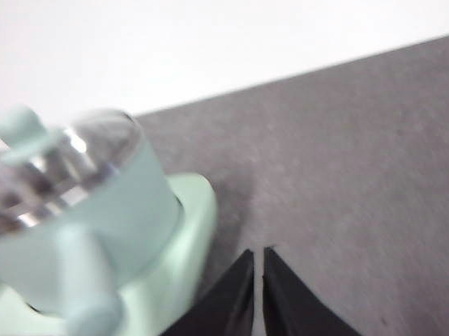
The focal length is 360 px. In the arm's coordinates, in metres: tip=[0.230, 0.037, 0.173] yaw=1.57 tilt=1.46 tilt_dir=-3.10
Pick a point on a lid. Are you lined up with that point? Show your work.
Lid: pixel (49, 170)
Going straight down, the gripper lands: below the image
Gap right in the image: about -0.169 m
Gap up in the image: about 0.157 m
Image right, in the arm's axes = (cos(yaw), sin(yaw)) = (cos(1.57), sin(1.57)) = (0.001, 1.000)
Image up, in the arm's axes = (-sin(yaw), cos(yaw)) = (-1.000, 0.001)
Move = gap right * image right + gap up * image up = -0.169 * (0.001, 1.000) + 0.157 * (-1.000, 0.001) = (-0.157, -0.169) m
Target = tip + move = (0.230, 0.037) + (-0.157, -0.169) = (0.073, -0.132) m
Distance to move = sqrt((-0.157)^2 + (-0.169)^2) = 0.231 m
Lined up (within 0.02 m)? 0.231 >= 0.02, so no
